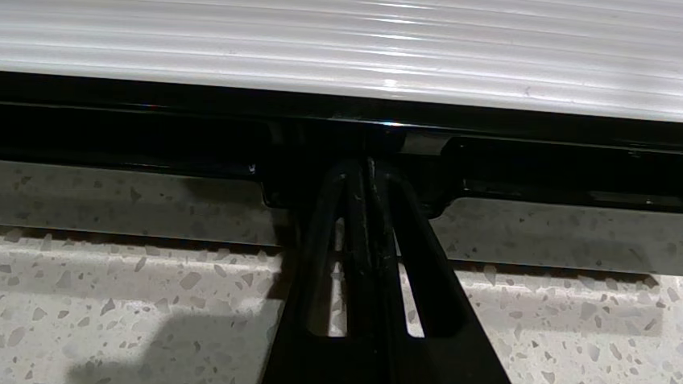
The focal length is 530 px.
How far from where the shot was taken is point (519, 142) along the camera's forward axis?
0.114 meters

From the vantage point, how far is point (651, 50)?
0.131 metres

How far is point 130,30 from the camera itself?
4.62 inches

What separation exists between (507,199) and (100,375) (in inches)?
4.71

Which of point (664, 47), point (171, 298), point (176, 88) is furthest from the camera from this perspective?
point (171, 298)

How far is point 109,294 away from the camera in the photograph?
0.155 metres

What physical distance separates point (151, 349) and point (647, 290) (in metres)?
0.158

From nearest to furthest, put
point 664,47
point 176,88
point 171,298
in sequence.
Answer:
point 176,88 → point 664,47 → point 171,298

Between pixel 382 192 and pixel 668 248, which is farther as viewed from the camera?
pixel 668 248

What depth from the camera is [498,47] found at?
126mm

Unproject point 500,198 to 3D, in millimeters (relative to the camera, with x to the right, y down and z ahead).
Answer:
(36, 2, 121)

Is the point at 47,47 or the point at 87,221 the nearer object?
the point at 47,47

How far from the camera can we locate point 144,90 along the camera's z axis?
109 mm

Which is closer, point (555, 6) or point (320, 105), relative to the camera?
point (320, 105)

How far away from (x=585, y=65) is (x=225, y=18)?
3.34 inches

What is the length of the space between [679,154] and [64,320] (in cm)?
16.5

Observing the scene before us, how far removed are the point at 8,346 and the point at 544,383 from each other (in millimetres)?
157

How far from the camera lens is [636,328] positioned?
169mm

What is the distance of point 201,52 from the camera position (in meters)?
0.116

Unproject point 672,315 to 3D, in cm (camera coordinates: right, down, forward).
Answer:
(10.7, 4.0, 17.2)

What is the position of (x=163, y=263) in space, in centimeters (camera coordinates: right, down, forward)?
(-5.6, 2.2, 16.1)

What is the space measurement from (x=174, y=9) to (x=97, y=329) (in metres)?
0.094

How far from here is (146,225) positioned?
145 mm
